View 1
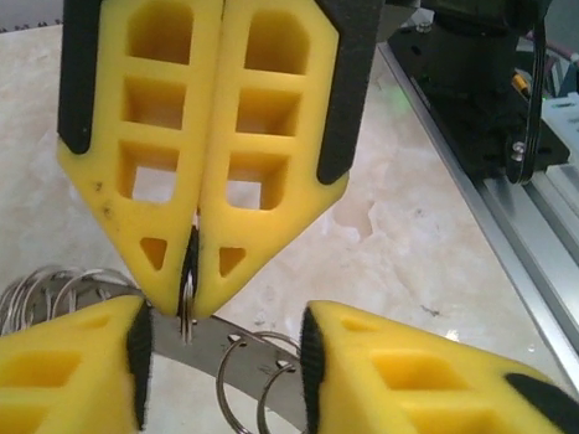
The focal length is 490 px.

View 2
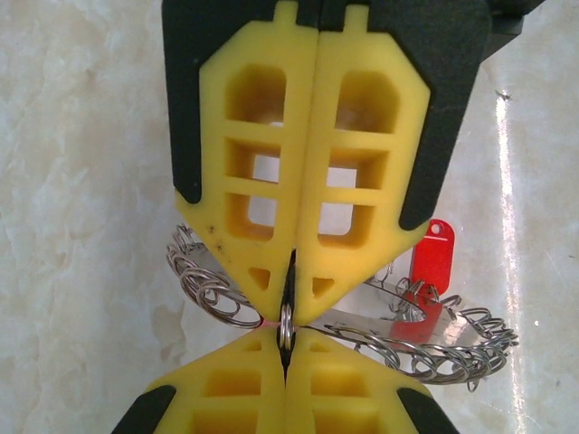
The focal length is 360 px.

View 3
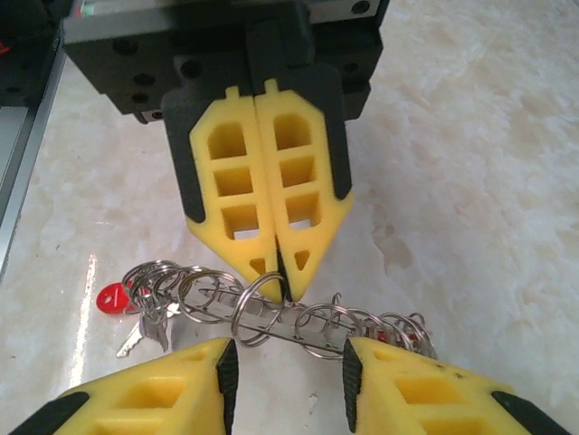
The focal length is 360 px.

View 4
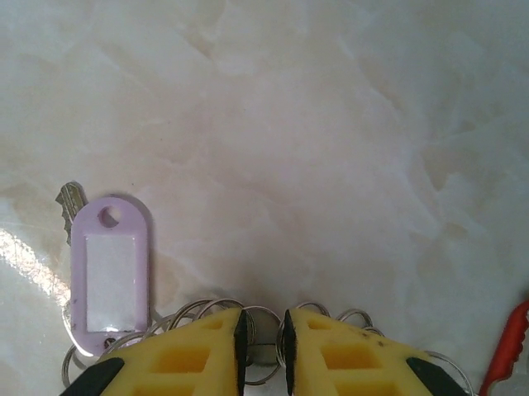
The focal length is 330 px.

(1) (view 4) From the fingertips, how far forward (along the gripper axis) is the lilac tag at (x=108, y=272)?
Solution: 1.2 centimeters
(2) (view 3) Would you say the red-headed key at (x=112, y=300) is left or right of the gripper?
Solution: left
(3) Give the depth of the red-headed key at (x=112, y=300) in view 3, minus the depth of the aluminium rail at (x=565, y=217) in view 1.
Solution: -7.3 centimeters
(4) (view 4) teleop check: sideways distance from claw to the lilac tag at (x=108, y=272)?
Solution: left 4.9 centimeters
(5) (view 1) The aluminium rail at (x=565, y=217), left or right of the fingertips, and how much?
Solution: right 21.2 centimeters
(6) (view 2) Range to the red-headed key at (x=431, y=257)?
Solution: 21.9 centimeters
